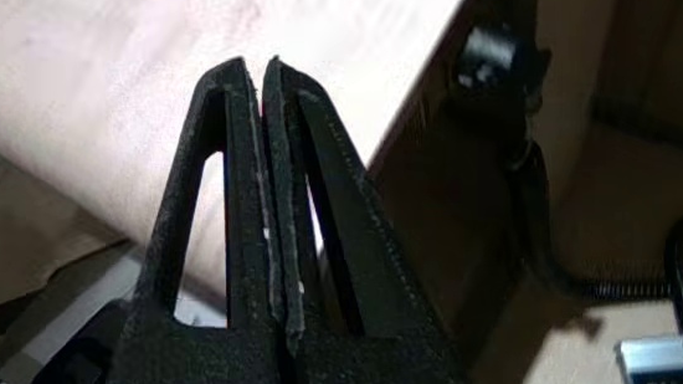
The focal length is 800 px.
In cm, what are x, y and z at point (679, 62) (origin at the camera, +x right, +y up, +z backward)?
(32.3, 12.9, -84.1)

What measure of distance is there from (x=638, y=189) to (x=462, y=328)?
0.900 feet

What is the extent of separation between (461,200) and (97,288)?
460 millimetres

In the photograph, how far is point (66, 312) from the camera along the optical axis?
35.91 inches

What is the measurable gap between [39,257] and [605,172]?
82.7 cm

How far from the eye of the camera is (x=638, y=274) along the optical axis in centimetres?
103.4

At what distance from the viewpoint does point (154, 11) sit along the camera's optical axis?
385mm

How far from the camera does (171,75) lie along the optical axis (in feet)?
1.223

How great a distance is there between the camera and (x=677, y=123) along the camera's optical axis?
0.996 m

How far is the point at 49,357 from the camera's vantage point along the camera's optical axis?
2.968ft

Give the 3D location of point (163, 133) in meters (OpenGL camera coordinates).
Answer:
(-0.083, 0.027, -0.365)

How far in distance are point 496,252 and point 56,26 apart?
73.7 cm

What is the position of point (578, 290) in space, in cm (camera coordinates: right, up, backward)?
(26.2, -10.8, -98.9)

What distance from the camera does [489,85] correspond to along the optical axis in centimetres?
39.2

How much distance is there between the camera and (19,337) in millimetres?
924

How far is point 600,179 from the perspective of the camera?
1.066 m
